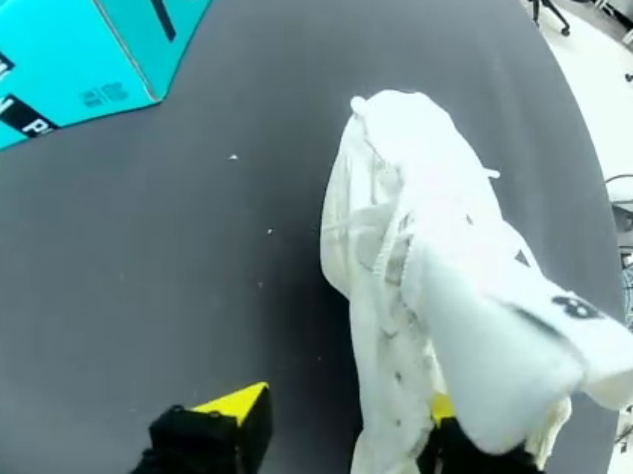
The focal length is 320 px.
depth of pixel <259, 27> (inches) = 9.9
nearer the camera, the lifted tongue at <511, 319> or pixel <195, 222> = lifted tongue at <511, 319>
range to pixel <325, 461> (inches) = 6.4
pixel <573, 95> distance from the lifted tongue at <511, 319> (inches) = 14.8
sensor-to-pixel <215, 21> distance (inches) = 10.1
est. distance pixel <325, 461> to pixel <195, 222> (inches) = 6.9
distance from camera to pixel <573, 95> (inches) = 10.0
